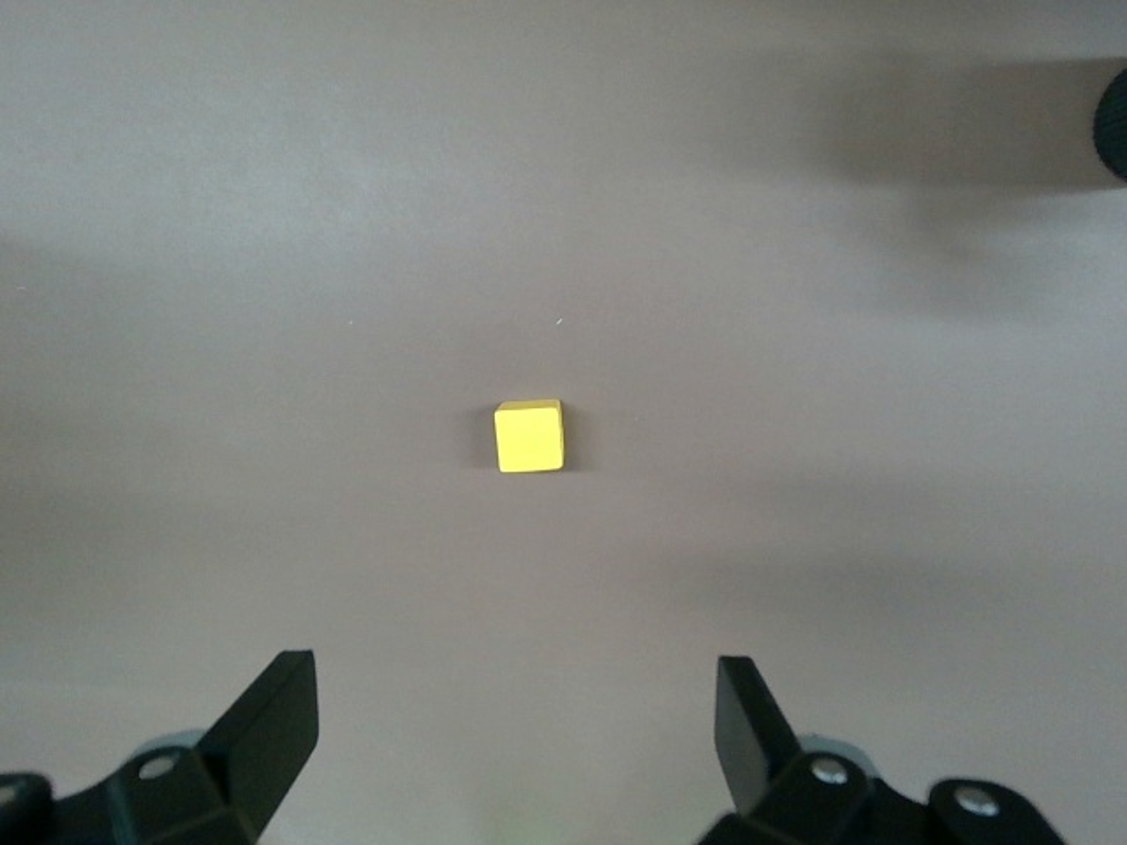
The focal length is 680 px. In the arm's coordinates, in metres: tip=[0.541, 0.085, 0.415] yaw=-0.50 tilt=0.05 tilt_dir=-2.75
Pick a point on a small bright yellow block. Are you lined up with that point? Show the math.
Small bright yellow block: at (530, 426)
Spot straight below the gripper: (563, 430)
Gap right in the image ≈ -0.024 m
Gap up in the image ≈ 0.004 m
Image right, in the arm's axes = (cos(yaw), sin(yaw)) = (cos(-0.50), sin(-0.50)) = (0.878, -0.479)
Image up, in the arm's axes = (-sin(yaw), cos(yaw)) = (0.479, 0.878)
Move = gap right × image right + gap up × image up = -0.024 × (0.878, -0.479) + 0.004 × (0.479, 0.878) = (-0.019, 0.015) m
Goal = tip + move = (0.541, 0.085) + (-0.019, 0.015) = (0.522, 0.100) m
Length of the move = √((-0.019)² + 0.015²) = 0.024 m
Lined up (within 0.02 m)? 0.024 ≥ 0.02, so no
